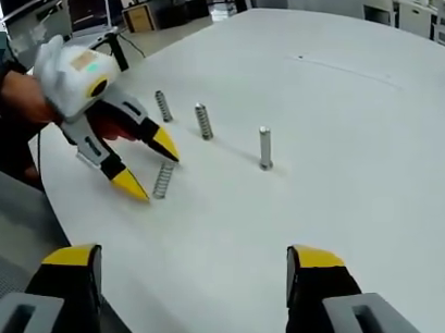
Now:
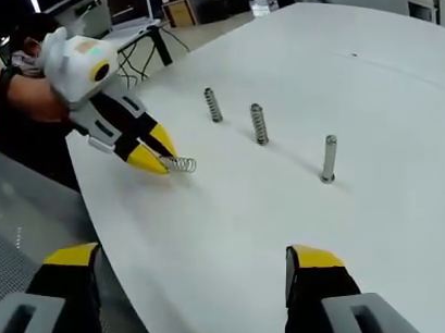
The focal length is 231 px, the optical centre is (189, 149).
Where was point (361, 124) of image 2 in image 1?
[302, 118]
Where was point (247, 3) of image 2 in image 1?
[206, 9]
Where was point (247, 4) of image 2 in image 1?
[206, 10]
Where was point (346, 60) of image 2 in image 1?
[293, 62]
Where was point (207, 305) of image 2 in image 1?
[164, 283]
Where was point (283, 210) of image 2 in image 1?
[227, 196]
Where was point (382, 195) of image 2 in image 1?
[321, 179]
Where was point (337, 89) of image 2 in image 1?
[282, 89]
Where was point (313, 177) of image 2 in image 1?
[253, 166]
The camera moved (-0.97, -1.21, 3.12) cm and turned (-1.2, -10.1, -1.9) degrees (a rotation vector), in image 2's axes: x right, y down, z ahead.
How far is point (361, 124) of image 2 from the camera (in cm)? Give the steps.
Match in image 1: (302, 118)
Lens distortion: too large to triangulate
Depth by eye ≈ 25.2 cm
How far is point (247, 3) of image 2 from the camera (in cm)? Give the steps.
Match in image 1: (206, 9)
Lens distortion: too large to triangulate
Depth by eye ≈ 440.7 cm
